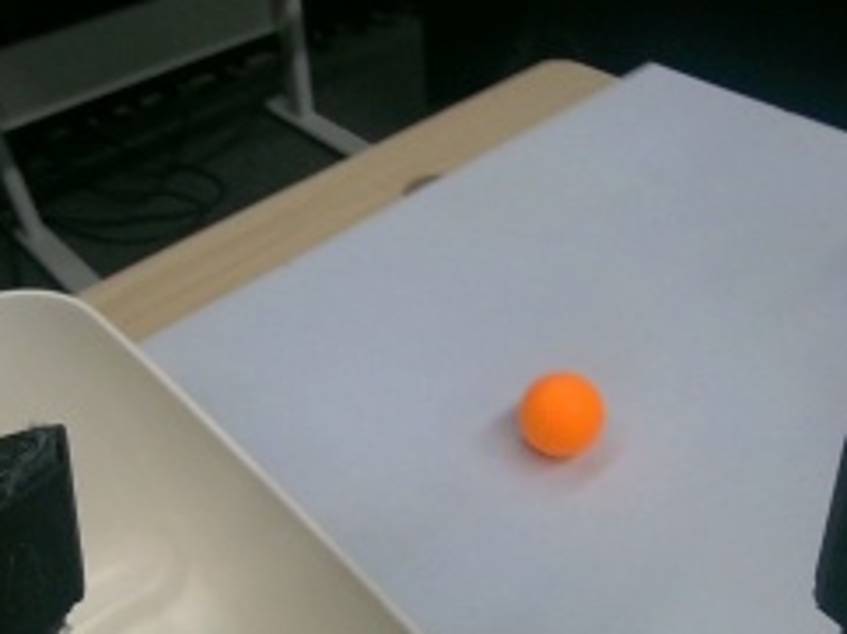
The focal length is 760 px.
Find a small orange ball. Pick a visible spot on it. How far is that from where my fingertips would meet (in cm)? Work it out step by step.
Where the fingertips would meet: pixel (446, 453), depth: about 11.4 cm
Small orange ball: pixel (558, 411), depth: about 35.4 cm
Ahead = object depth - fingertip depth = 35.4 - 11.4 = 24.0 cm
Right of the fingertips: about 7.3 cm
Down from the fingertips: about -0.4 cm
Distance = sqrt(ahead^2 + right^2 + down^2) = sqrt(24.0^2 + 7.3^2 + (-0.4)^2) = 25.1 cm
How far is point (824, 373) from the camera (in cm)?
41.3
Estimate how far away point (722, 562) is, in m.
0.34
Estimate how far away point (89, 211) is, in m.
1.79
